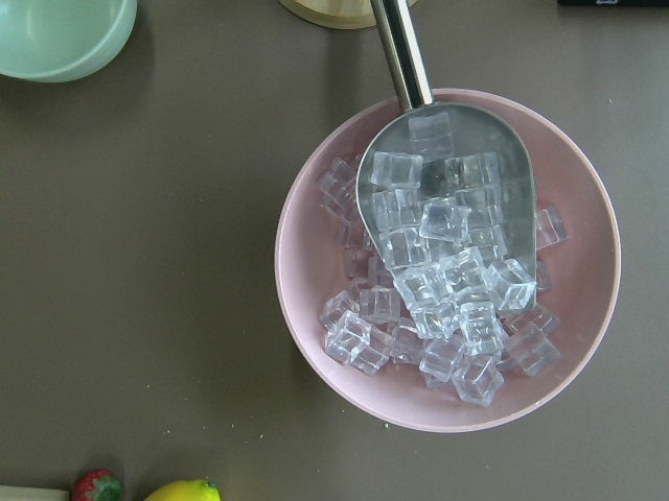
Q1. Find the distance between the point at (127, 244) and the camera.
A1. 0.383m

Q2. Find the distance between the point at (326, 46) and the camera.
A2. 0.378m

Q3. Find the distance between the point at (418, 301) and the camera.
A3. 0.294m

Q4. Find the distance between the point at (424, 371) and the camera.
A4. 0.309m

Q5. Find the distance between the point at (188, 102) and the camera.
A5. 0.381m

